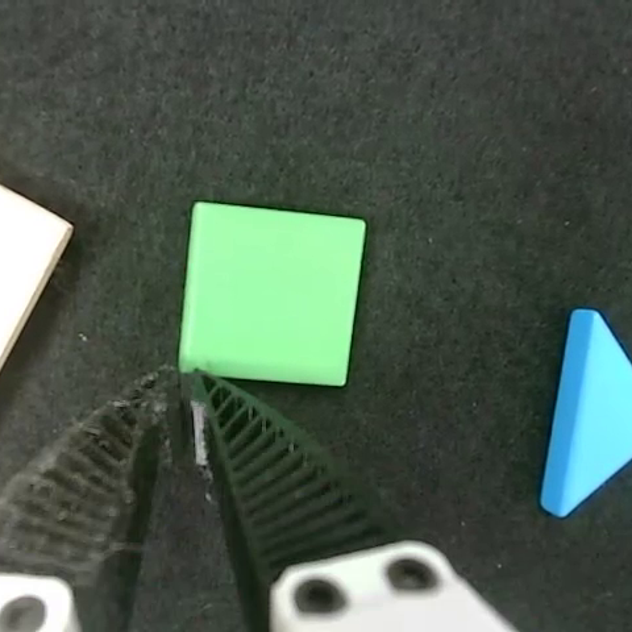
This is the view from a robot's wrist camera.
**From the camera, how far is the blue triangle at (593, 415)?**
About 13.6 centimetres from the camera.

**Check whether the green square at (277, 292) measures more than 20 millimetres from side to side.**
Yes

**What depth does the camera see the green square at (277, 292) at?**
12.6 centimetres from the camera.

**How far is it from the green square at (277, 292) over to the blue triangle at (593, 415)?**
I'd say 7.8 centimetres.

